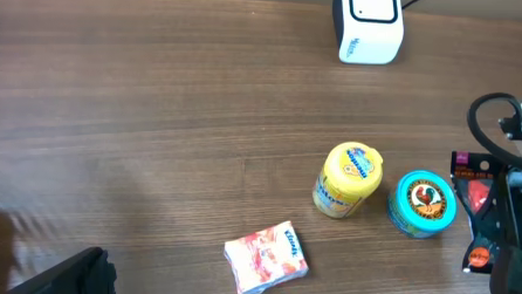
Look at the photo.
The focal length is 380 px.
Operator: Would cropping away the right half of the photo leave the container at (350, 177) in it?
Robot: No
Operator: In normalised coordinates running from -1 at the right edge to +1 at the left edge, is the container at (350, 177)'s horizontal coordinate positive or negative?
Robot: Negative
